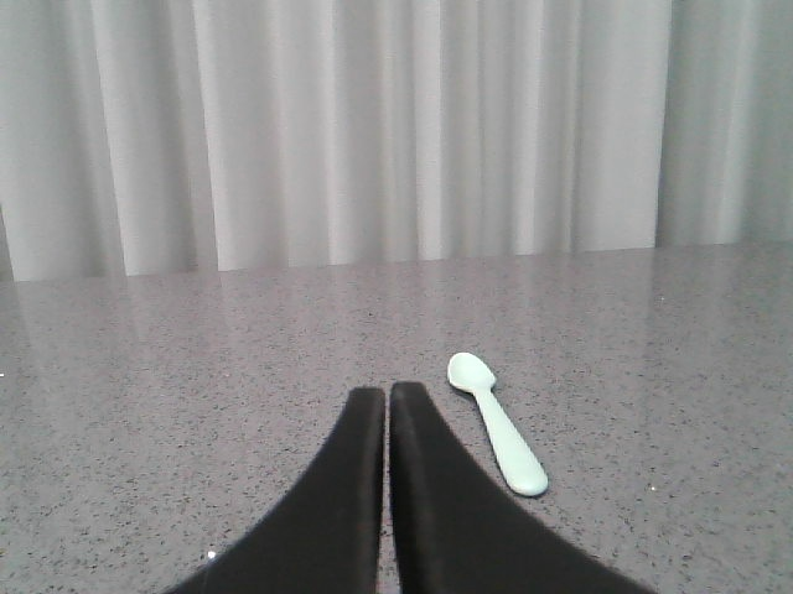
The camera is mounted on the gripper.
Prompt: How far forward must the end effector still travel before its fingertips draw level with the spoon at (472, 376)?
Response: About 27.2 centimeters along the axis.

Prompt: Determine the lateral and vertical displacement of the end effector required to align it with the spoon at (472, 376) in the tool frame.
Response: Move 6.7 centimeters right and 15.7 centimeters down.

